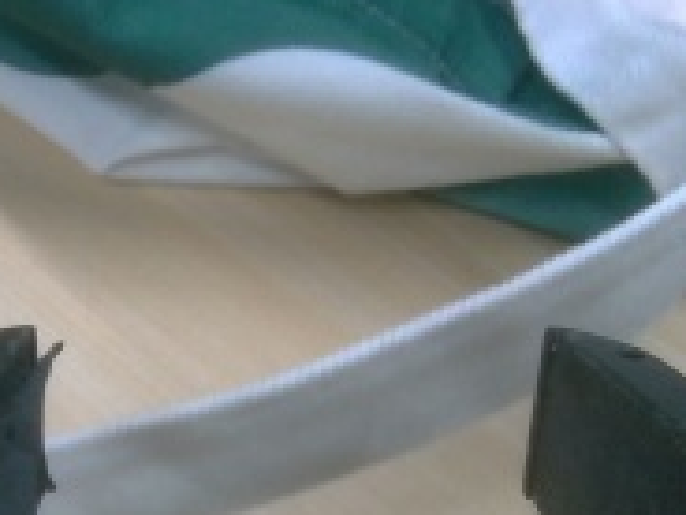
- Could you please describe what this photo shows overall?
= A green and white fabric item lies on a light, wood-grained surface, with a long whitish fabric strap curving across the view. Two dark gripper fingers are visible at the lower left and lower right edges. The image is rather soft and blurry.
- Tell me the distance from the camera to the spot at (635,125). Measure in millimeters. Roughly is fine. Leave out the unit.
= 170
- What distance separates the strap at pixel (318,412) from the camera (millimeters)? Roughly is fine. Leave out the unit.
= 127
- Between the spot at (214,412) and the spot at (50,345), which is nearer the lens?
= spot at (214,412)
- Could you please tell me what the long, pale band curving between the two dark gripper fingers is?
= It looks like a whitish fabric strap.
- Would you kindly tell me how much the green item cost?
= Sorry, the photo can't show that.
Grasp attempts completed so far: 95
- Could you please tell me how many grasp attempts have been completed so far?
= So far, 95 grasp attempts have been completed.
